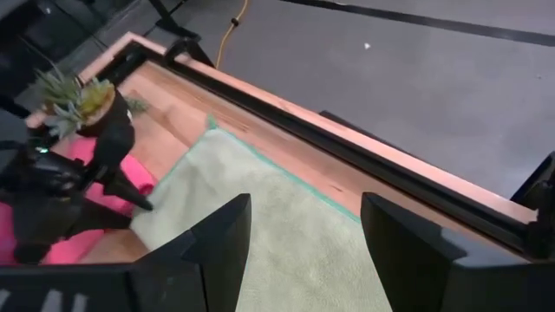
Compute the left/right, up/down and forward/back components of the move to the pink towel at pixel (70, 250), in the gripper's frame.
31.1 centimeters left, 20.6 centimeters down and 22.6 centimeters forward.
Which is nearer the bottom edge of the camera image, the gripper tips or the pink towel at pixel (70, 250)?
The pink towel at pixel (70, 250).
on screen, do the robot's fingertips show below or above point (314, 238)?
Above.
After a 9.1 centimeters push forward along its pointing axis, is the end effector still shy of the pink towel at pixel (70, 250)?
Yes.
